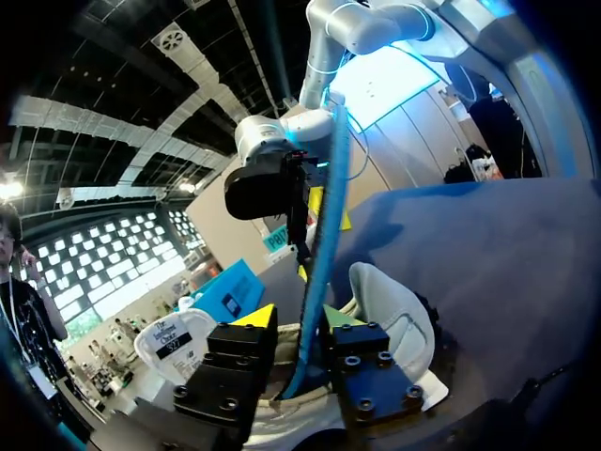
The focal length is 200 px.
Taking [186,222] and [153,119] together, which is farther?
[186,222]

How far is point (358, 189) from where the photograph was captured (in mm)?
2077

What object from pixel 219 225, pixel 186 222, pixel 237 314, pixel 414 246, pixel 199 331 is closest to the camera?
pixel 199 331

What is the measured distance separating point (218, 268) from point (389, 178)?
3554 mm

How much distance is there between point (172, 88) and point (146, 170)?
125.38 inches

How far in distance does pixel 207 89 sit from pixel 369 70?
4742 mm

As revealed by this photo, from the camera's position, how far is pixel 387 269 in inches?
12.39

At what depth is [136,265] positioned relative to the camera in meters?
5.428

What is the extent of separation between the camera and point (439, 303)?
0.558ft

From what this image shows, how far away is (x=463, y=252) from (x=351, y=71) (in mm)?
1938

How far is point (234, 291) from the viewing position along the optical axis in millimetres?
500

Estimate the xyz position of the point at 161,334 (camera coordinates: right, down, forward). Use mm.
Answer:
(-111, 84, 115)

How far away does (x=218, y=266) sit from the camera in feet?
12.712

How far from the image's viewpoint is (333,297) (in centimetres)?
35.1

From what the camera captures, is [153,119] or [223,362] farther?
[153,119]

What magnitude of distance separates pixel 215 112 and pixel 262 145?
6440 mm

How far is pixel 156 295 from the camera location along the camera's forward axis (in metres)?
5.474

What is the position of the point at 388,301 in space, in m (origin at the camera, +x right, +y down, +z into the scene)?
(0.051, 0.041, 0.101)

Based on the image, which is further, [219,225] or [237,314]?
[219,225]

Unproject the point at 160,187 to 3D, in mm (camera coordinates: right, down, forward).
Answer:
(-5419, -1662, 6251)

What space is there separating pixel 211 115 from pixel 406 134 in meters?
5.675

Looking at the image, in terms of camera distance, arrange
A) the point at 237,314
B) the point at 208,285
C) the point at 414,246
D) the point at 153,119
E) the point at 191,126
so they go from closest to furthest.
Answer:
the point at 414,246, the point at 237,314, the point at 208,285, the point at 153,119, the point at 191,126

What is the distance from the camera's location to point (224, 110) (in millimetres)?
5018
